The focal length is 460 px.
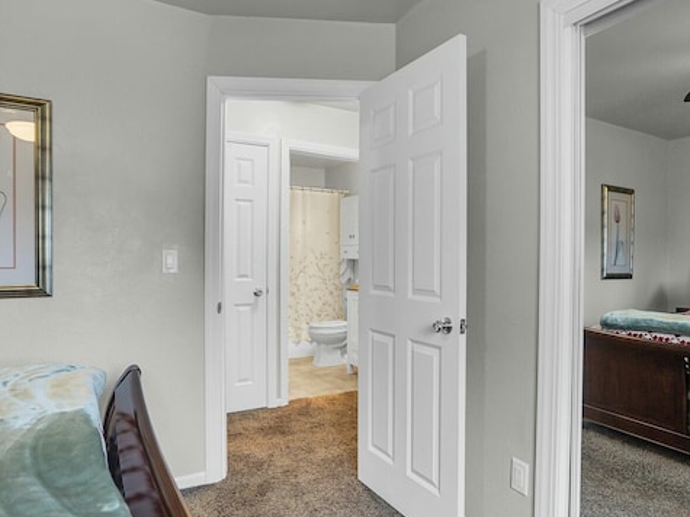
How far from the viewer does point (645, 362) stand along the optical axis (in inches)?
110

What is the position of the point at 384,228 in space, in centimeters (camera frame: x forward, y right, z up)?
(219, 19, 14)

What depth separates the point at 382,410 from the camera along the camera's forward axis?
2229 millimetres

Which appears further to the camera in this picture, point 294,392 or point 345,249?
point 345,249

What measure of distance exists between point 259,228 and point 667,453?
312cm

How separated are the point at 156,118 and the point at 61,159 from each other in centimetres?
46

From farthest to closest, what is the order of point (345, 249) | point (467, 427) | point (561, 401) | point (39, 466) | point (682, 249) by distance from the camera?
point (345, 249) → point (682, 249) → point (467, 427) → point (561, 401) → point (39, 466)

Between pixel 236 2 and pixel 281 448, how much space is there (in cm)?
248

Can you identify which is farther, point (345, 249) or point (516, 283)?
point (345, 249)

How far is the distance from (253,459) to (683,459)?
2.53 metres

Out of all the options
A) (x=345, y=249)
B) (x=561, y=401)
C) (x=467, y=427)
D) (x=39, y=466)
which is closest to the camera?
(x=39, y=466)

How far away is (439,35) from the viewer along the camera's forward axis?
2165 millimetres

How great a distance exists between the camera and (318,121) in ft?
12.7

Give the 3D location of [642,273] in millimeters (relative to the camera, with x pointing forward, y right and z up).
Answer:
(4040, 2695, -138)

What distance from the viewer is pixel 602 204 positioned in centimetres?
381

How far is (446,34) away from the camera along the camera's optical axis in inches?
83.1

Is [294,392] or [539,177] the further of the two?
[294,392]

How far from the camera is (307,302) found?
5377mm

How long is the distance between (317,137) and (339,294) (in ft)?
7.22

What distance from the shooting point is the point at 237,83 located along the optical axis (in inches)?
96.4

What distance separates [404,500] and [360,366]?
2.23 ft

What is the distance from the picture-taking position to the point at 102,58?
224 centimetres

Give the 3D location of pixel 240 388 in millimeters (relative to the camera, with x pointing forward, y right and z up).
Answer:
(3568, -786, -988)
